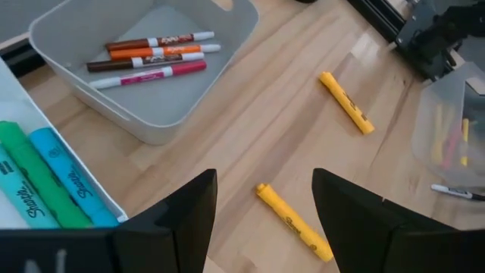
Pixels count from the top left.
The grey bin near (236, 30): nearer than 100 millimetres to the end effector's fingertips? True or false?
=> False.
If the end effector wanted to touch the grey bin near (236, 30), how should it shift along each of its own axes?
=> 22 millimetres to the left, 79 millimetres up and 246 millimetres forward.
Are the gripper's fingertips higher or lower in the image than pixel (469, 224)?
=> Higher.
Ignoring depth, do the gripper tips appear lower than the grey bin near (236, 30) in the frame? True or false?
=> True.
